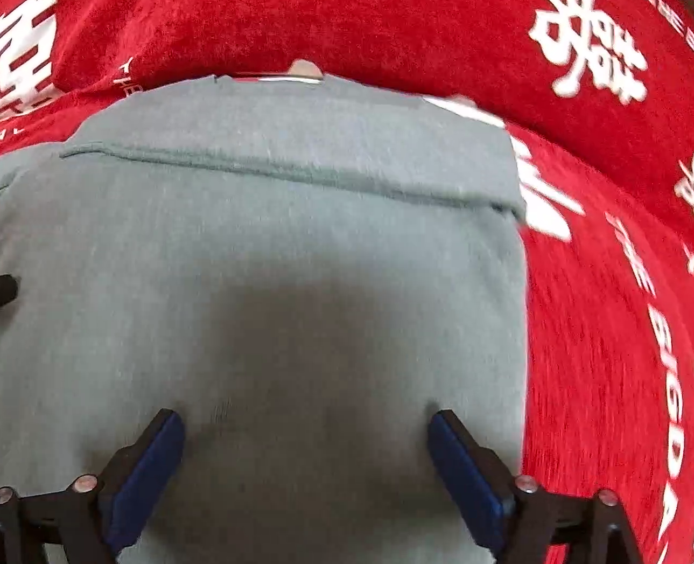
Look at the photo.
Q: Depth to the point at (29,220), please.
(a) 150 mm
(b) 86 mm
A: a
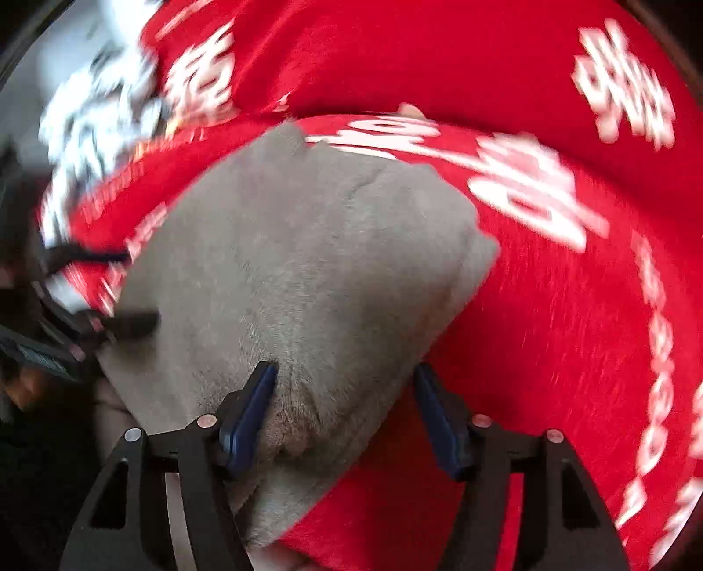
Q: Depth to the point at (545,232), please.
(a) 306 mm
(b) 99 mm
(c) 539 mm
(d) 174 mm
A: d
